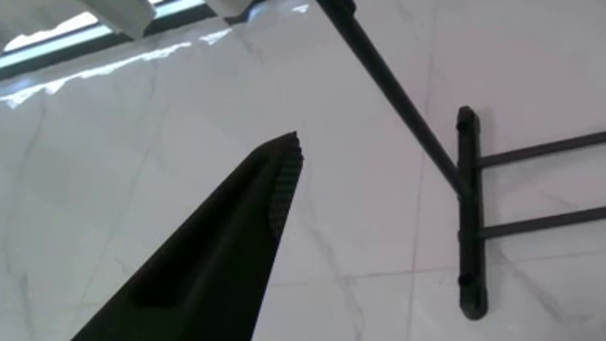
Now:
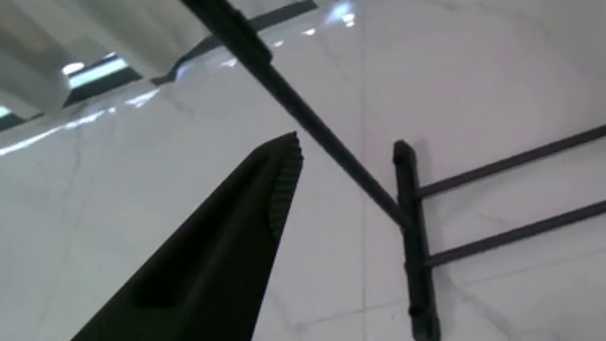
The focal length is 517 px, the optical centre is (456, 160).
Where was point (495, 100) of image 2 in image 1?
[569, 76]
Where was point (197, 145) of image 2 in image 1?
[264, 88]
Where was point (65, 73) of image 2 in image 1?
[151, 2]
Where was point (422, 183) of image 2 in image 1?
[484, 152]
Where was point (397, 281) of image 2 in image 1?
[449, 248]
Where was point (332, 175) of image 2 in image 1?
[393, 133]
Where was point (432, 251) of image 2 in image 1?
[487, 223]
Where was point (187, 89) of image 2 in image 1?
[259, 31]
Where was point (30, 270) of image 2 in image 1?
[103, 190]
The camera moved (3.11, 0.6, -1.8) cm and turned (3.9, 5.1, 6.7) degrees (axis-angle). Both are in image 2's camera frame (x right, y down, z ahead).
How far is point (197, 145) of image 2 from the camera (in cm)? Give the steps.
Match in image 1: (264, 88)
Lens distortion: small
Without the rotation = (264, 88) rotated by (-3.9, -5.1, -6.7) degrees = (206, 148)
Disparity in x = 206 - 197 = 9 px, too small to triangulate
Estimated depth ≈ 127.6 cm
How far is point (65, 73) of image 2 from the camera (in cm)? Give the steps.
Match in image 1: (151, 2)
Lens distortion: too large to triangulate
Estimated depth ≈ 150.6 cm
